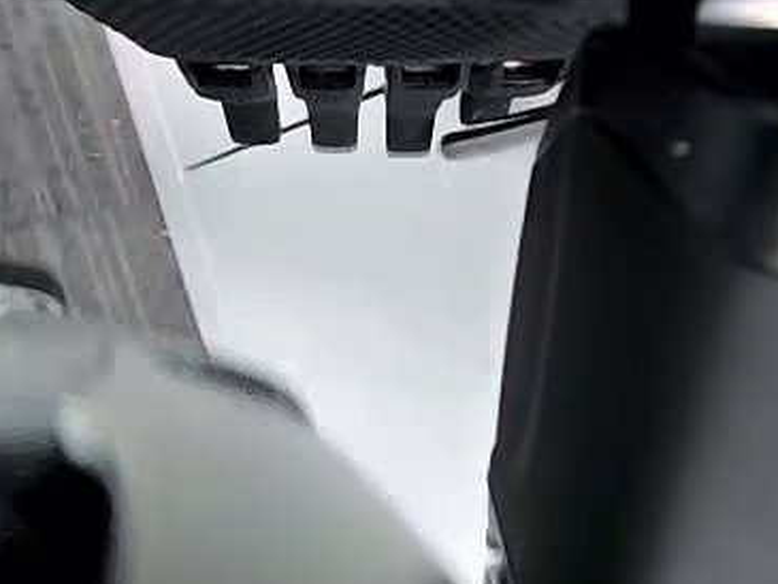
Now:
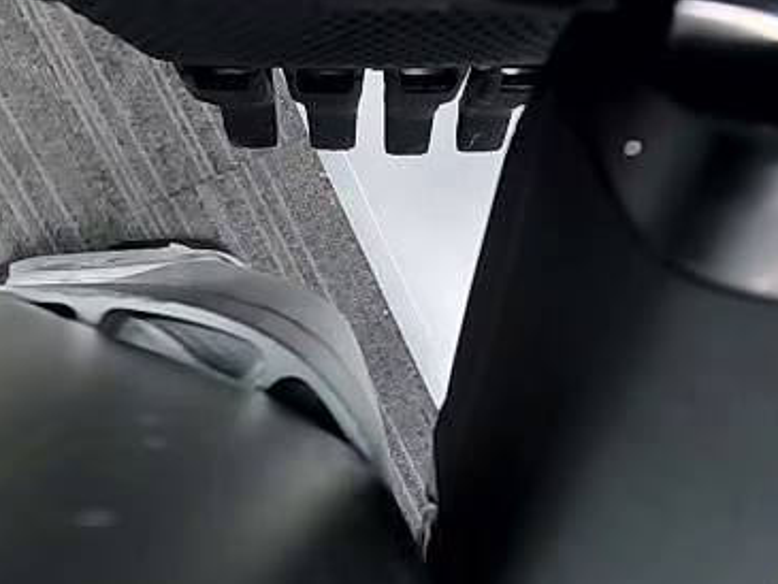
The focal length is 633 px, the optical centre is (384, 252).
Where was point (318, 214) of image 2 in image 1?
[154, 268]
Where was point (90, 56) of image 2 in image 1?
out of view
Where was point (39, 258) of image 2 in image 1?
out of view
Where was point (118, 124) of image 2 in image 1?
out of view
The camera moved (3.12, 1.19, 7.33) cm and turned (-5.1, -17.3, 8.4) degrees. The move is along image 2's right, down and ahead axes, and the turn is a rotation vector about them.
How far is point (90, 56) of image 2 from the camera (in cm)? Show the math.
Match in image 1: out of view, so can't triangulate
Depth ≈ 53.9 cm
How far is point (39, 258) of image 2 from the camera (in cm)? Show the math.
Match in image 1: out of view, so can't triangulate
Depth ≈ 53.7 cm
